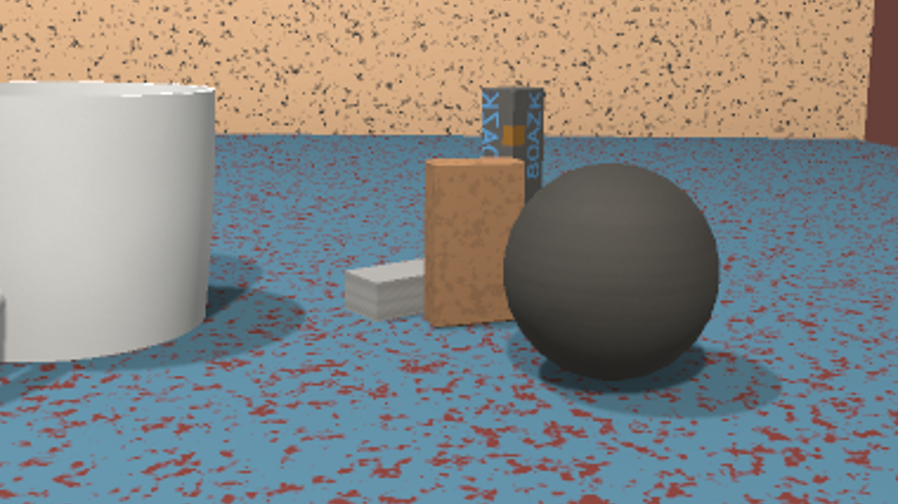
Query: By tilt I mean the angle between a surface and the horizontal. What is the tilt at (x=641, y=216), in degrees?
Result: 49 deg
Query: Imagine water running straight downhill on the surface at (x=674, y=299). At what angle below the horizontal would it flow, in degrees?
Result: 89 deg
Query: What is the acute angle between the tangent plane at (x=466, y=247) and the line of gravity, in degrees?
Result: 0 deg
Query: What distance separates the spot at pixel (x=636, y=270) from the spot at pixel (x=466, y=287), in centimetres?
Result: 8 cm
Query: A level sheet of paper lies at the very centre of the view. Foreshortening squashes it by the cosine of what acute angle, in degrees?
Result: 77 deg
